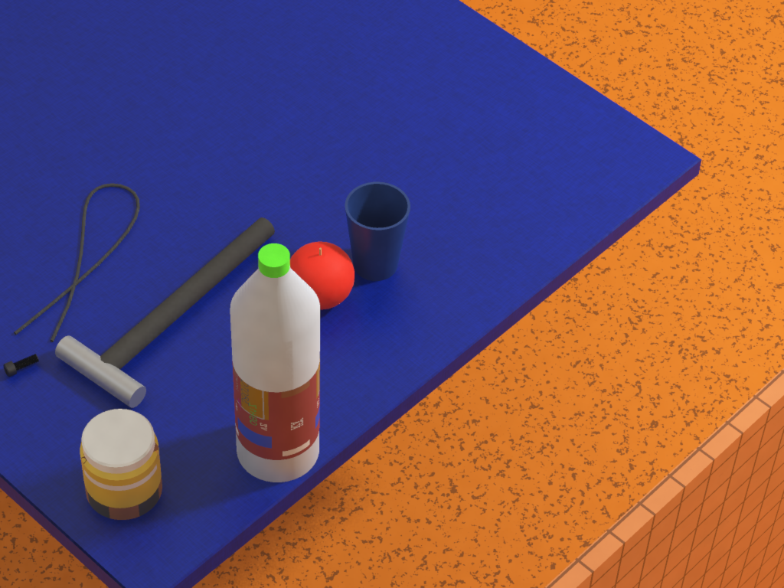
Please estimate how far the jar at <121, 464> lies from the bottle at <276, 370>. 19cm.
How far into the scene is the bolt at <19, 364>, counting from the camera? 224cm.
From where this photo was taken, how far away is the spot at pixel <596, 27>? 360cm.
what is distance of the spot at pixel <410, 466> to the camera 298cm.
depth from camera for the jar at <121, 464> 206cm.
